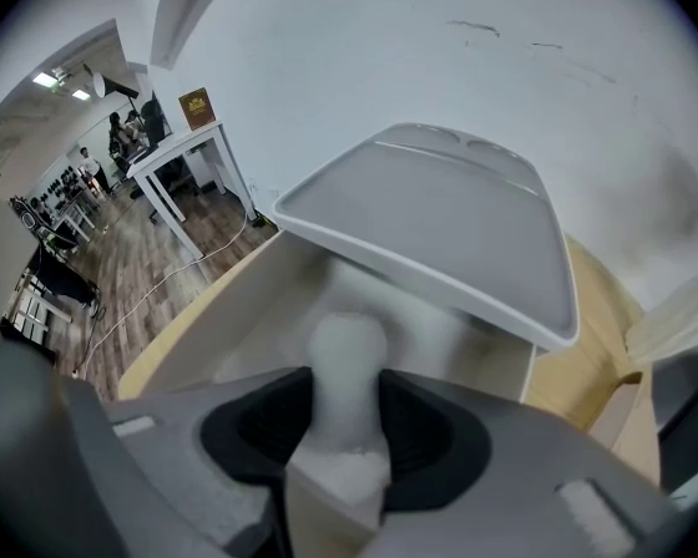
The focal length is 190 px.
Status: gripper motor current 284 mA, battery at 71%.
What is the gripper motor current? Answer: The gripper motor current is 284 mA.
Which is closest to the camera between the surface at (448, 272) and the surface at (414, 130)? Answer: the surface at (448, 272)
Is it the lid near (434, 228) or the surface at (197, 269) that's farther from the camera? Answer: the surface at (197, 269)
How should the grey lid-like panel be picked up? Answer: Grip it by its rim.
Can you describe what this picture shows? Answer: A gripper points down at a pale open container with a grey lid-like panel tilted across its far side, in a room with a wooden-look floor and a white table.
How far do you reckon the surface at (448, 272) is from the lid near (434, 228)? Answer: approximately 3.0 cm
